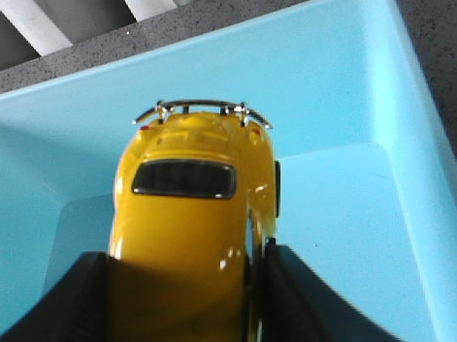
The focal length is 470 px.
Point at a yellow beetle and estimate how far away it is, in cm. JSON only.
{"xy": [195, 199], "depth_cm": 10.6}
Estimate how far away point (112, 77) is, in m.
0.267
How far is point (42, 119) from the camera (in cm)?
29.5
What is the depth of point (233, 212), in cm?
10.5
